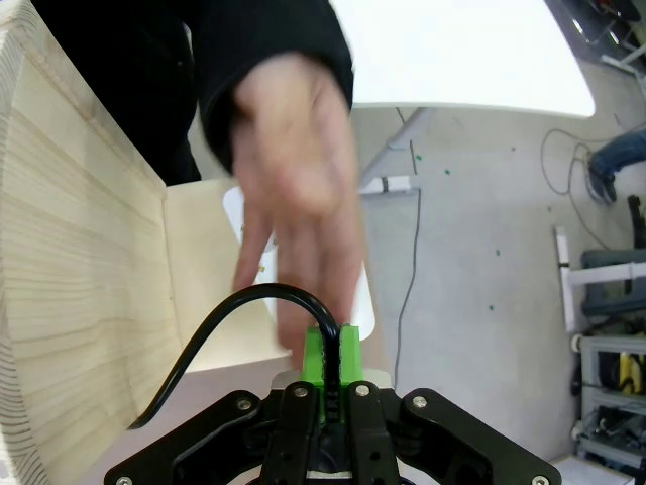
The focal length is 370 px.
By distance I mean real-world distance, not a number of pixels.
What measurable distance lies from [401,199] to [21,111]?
1405 millimetres

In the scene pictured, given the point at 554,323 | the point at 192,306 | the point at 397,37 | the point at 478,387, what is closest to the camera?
the point at 192,306

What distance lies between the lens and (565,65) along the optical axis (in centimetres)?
59.2

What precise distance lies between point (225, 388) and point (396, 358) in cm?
106.0

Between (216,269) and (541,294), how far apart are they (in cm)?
161.8

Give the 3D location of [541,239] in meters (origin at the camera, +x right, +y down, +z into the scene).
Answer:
(1.044, -0.052, 1.545)

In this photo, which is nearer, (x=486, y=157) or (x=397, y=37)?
(x=397, y=37)

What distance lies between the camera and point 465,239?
1.465 meters

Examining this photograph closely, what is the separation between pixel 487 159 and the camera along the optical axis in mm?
1544

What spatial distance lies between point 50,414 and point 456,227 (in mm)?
1521

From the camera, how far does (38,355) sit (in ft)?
0.360

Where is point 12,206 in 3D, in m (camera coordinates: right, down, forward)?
(-0.120, -0.017, 0.104)

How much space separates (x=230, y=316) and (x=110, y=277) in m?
0.174

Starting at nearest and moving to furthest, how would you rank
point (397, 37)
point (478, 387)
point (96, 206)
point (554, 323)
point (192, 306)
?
point (96, 206) < point (192, 306) < point (397, 37) < point (478, 387) < point (554, 323)

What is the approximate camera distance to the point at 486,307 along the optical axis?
144.4 centimetres

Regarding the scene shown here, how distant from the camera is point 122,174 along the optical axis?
24.3cm

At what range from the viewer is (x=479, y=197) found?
1.506 metres

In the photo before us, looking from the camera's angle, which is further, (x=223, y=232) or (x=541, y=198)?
(x=541, y=198)

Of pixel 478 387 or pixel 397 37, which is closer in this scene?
pixel 397 37

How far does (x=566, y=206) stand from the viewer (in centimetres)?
161.1

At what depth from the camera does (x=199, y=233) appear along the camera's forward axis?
36.8cm

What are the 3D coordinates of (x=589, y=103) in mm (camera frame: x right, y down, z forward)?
(563, -311, 585)

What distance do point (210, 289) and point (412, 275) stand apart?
3.744 feet
